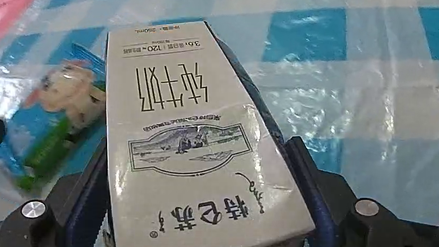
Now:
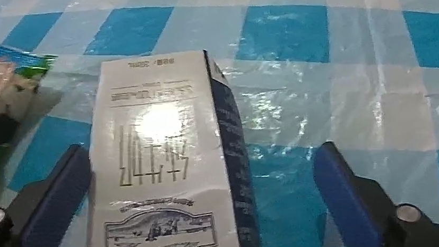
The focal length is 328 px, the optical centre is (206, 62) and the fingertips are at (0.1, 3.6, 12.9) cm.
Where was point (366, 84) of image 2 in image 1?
[379, 79]
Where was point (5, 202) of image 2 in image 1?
[44, 194]
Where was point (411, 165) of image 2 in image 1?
[419, 154]
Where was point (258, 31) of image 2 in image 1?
[282, 34]
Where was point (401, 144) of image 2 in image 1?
[410, 133]
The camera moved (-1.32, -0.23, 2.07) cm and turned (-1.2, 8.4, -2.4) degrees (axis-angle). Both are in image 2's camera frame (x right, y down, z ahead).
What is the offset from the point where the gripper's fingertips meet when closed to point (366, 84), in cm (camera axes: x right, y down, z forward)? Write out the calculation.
In image 1: (379, 79)
Lens distortion: too large to triangulate
Depth by eye ~ 16.3 cm
Right of the camera ~ 8.7 cm
Down from the camera ~ 1.2 cm
Offset = (right, down, depth) - fingertips = (8.7, 1.2, 16.3) - (0.1, 3.6, 12.9) = (8.6, -2.4, 3.4) cm
Would closing now pinch that exact spot? no
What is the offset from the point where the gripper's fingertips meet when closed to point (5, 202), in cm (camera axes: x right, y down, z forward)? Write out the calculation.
In image 1: (44, 194)
Lens distortion: too large to triangulate
Depth by eye ~ 14.7 cm
Right of the camera ~ -11.4 cm
Down from the camera ~ 7.9 cm
Offset = (right, down, depth) - fingertips = (-11.4, 7.9, 14.7) - (0.1, 3.6, 12.9) = (-11.5, 4.3, 1.8) cm
Would closing now pinch that exact spot? no
